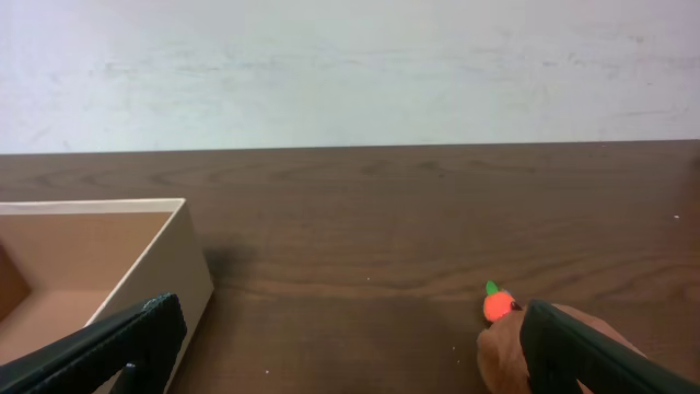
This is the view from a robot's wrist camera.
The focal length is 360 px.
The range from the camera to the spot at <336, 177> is 51.8 centimetres.
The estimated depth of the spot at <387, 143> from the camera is 60.3 centimetres.
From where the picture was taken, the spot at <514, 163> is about 53.7 centimetres away.
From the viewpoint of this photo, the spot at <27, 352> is 28.6 centimetres away.
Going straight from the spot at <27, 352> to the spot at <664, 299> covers 53.7 centimetres.
